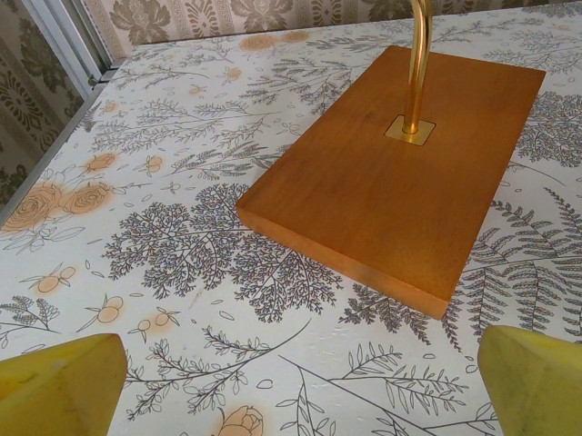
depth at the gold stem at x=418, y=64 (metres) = 0.19
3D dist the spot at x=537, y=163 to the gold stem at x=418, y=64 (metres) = 0.10
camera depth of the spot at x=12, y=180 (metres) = 0.33
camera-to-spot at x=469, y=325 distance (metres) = 0.16
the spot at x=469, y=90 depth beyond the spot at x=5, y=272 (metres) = 0.04
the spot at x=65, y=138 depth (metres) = 0.31
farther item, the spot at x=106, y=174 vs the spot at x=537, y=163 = spot at x=106, y=174
